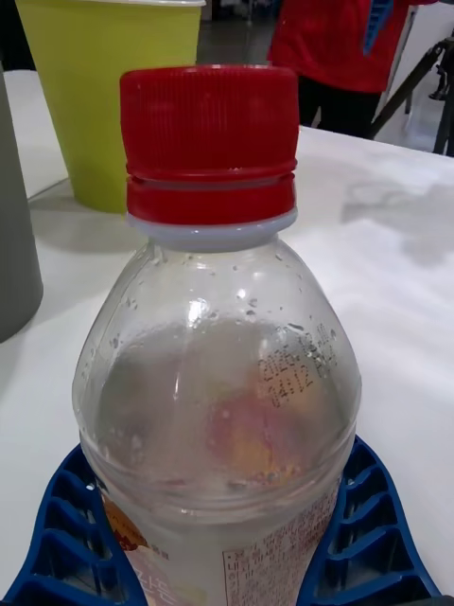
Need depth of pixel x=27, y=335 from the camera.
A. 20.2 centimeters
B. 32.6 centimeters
B
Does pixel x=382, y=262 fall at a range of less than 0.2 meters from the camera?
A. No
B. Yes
A
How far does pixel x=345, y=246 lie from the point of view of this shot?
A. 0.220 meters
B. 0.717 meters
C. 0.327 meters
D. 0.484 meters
D
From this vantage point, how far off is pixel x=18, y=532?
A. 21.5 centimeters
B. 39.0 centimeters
A
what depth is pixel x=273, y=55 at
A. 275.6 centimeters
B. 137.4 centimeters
B
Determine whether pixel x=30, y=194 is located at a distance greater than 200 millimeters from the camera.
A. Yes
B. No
A
